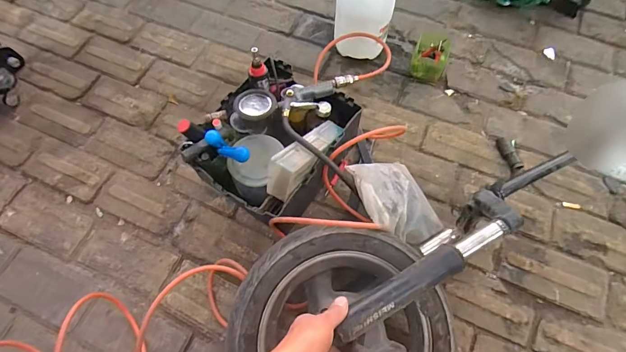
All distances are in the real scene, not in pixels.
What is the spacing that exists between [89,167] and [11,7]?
59.4 cm

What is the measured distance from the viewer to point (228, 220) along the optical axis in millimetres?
728

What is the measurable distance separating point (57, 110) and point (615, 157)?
1274 mm

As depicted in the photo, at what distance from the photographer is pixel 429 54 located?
2.774 ft

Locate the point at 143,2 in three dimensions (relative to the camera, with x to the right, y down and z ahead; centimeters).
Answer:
(-47.2, -48.3, 98.8)

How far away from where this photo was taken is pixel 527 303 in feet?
2.13

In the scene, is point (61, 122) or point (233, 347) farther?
point (61, 122)

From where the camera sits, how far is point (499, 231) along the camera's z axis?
0.54 m

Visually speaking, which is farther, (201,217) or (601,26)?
(601,26)

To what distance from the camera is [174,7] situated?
3.245 feet

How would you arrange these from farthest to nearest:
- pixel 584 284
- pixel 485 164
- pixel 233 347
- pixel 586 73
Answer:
pixel 586 73, pixel 485 164, pixel 584 284, pixel 233 347

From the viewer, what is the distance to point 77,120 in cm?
83.1

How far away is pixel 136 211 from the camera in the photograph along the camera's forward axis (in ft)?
2.43

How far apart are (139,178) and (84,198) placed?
0.390 ft

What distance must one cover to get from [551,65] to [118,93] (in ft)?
3.47

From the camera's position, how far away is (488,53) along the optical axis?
89.7cm

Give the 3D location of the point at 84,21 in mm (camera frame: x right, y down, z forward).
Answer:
(-621, -420, 964)

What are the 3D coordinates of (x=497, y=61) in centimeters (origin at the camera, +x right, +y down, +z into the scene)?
(46.2, -28.7, 88.7)

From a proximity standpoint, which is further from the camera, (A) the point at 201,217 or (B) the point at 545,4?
(B) the point at 545,4

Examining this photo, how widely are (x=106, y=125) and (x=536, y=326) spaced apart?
98.1cm

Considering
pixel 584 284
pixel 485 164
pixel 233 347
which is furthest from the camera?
pixel 485 164

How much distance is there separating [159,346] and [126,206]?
29.1 cm

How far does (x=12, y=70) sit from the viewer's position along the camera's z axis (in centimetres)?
83.4
